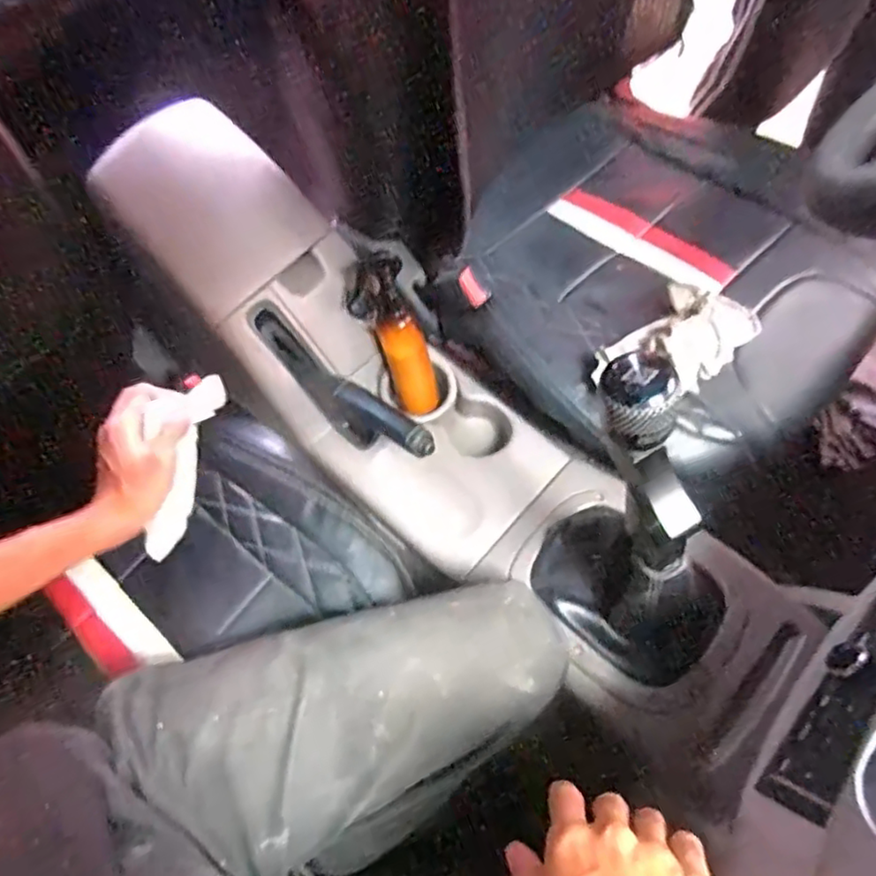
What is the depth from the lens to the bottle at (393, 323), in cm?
71.3
